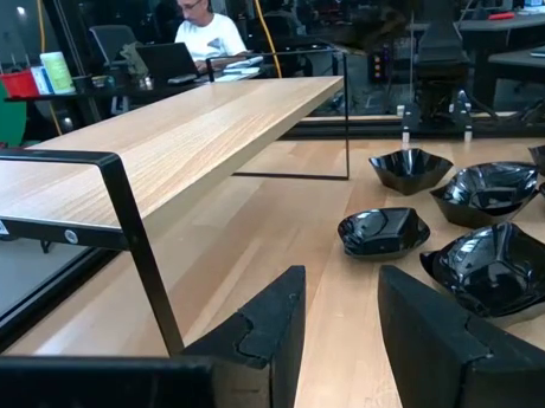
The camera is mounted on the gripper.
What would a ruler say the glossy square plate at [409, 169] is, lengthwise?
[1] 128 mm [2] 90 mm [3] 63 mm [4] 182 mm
[2]
